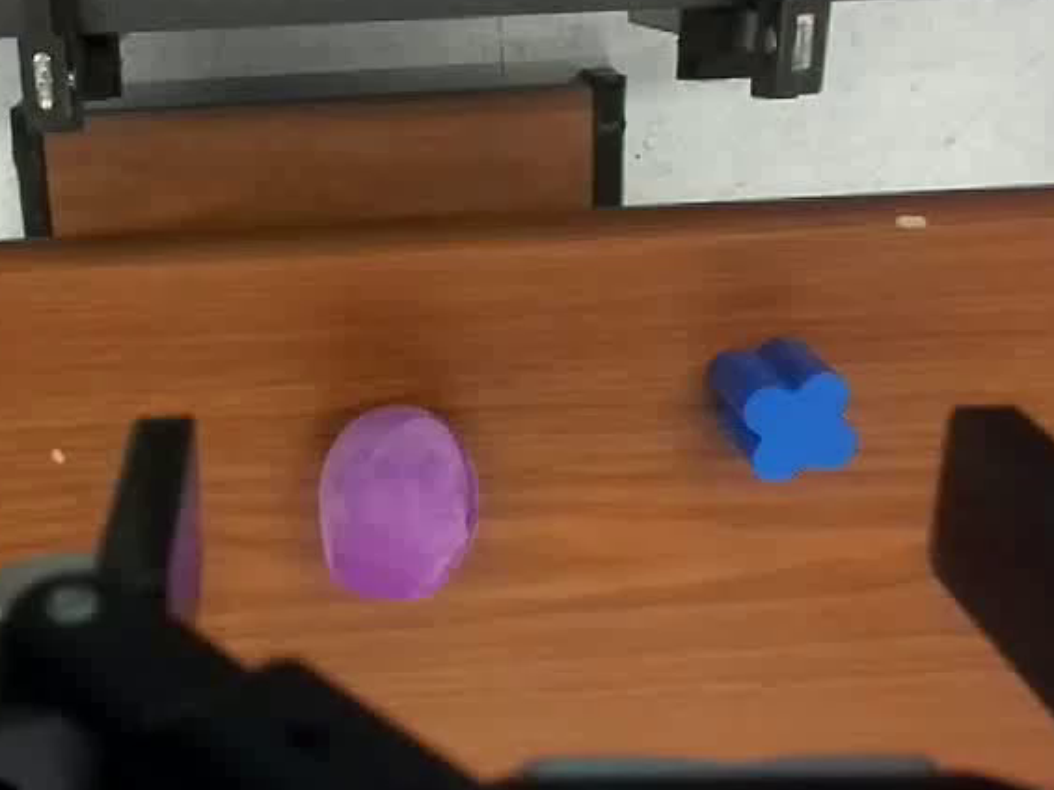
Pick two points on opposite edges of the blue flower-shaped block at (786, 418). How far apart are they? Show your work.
Actual size ≈ 4.6 cm
Edge pixels: (767, 344), (801, 471)
Size in the image = √((801 - 767)² + (471 - 344)²) = 131 px
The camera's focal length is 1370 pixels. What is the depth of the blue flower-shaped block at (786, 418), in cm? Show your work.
Depth = focal length × actual size / size in the image = 1370 × 4.6 / 131 = 48.1 cm
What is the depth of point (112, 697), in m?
0.100
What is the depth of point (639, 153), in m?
1.229
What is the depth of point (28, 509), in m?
0.517
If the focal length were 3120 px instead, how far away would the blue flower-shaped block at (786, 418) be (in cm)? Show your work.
Depth = focal length × actual size / size in the image = 3120 × 4.6 / 131 = 109.6 cm
